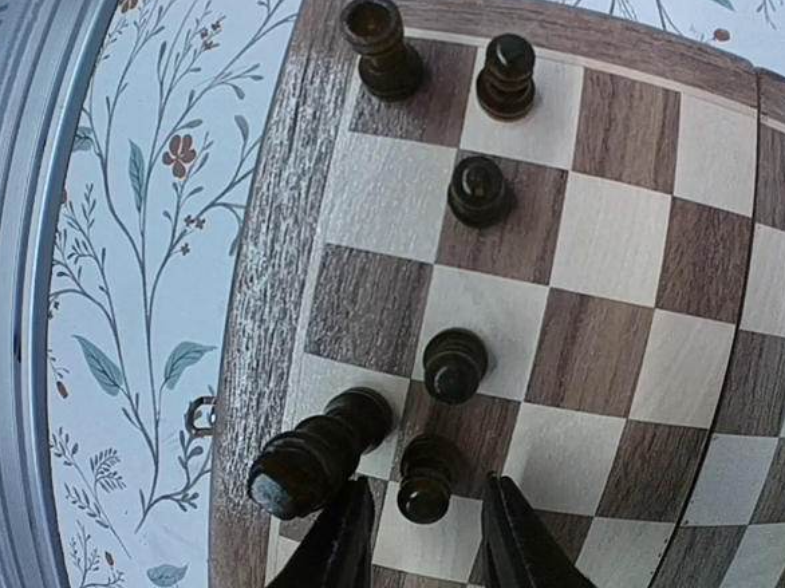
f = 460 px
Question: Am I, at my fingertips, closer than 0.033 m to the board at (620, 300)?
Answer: No.

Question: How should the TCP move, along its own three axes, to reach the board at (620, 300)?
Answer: Right by 0.051 m; up by 0.031 m; forward by 0.033 m.

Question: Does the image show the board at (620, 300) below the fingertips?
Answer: No.

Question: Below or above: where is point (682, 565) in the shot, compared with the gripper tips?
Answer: Below.

